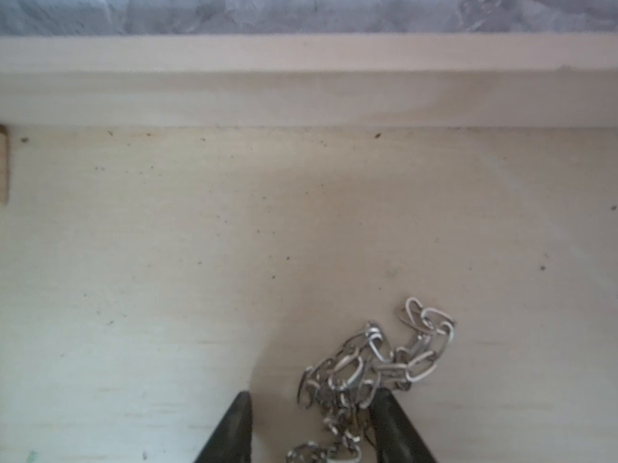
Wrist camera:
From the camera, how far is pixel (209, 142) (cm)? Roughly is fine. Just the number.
10
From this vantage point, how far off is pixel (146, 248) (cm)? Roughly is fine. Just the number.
10
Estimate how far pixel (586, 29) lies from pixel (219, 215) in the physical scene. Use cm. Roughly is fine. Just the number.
13
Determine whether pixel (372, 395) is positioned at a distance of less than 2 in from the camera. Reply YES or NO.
NO
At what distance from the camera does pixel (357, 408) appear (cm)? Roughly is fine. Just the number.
9
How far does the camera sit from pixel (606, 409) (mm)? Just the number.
93
